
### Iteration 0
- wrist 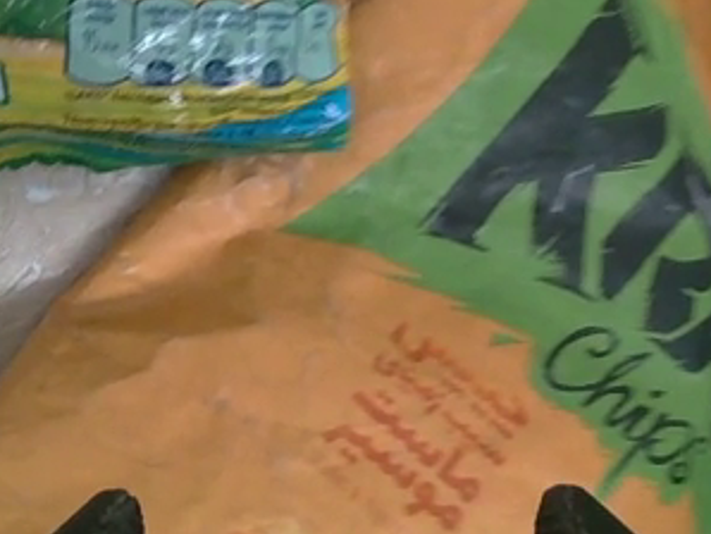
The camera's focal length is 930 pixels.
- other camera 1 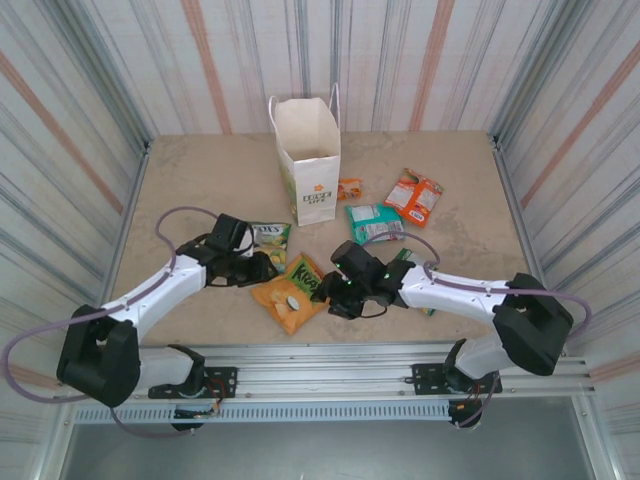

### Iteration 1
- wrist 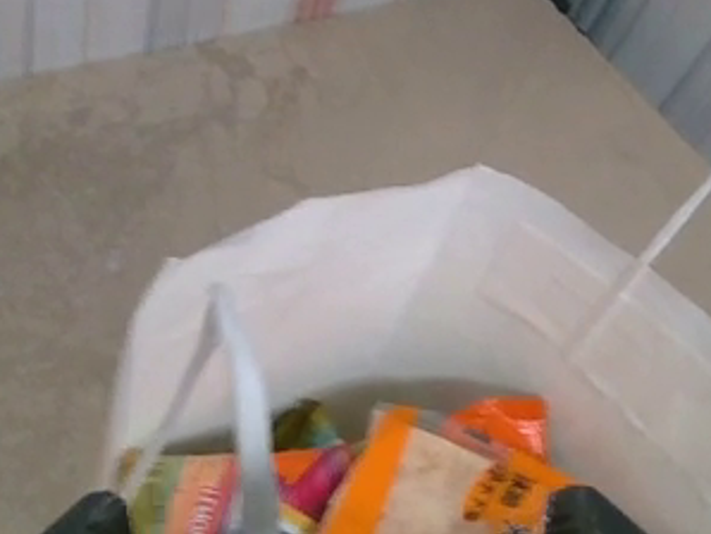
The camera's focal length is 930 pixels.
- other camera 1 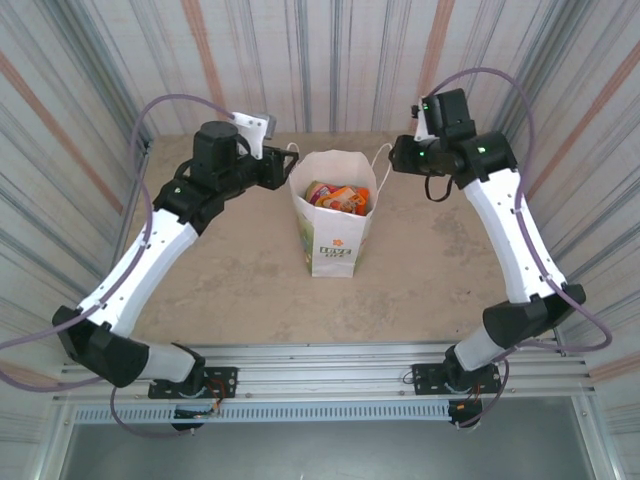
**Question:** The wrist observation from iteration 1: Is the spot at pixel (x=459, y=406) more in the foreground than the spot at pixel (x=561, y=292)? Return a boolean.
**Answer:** False

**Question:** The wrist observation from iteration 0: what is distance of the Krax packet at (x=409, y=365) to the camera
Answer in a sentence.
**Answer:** The image puts the Krax packet at (x=409, y=365) at a depth of 150 mm.

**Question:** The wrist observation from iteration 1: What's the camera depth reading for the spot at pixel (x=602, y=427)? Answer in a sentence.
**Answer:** From the lens, the spot at pixel (x=602, y=427) is about 323 mm away.

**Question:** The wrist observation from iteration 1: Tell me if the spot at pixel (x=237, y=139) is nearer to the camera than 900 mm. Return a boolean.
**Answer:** True

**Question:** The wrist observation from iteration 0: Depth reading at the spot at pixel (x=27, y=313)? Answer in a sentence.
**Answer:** Looking through the camera, the spot at pixel (x=27, y=313) is about 146 mm away.

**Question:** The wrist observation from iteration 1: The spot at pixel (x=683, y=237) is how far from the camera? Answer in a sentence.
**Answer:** The camera sees the spot at pixel (x=683, y=237) at a depth of 691 mm.

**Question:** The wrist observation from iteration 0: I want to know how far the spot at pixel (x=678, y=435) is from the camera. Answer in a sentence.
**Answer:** The distance from the camera to the spot at pixel (x=678, y=435) is 168 mm.

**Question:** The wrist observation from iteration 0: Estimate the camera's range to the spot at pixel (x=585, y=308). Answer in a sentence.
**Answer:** In camera coordinates, the spot at pixel (x=585, y=308) has a depth of 165 mm.

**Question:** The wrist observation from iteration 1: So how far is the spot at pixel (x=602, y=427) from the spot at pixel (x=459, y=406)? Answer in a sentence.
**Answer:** A straight line from the spot at pixel (x=602, y=427) to the spot at pixel (x=459, y=406) would be 59 mm long.

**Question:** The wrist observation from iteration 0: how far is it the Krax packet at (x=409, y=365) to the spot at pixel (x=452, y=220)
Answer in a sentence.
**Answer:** The distance separating the Krax packet at (x=409, y=365) and the spot at pixel (x=452, y=220) is roughly 27 mm.

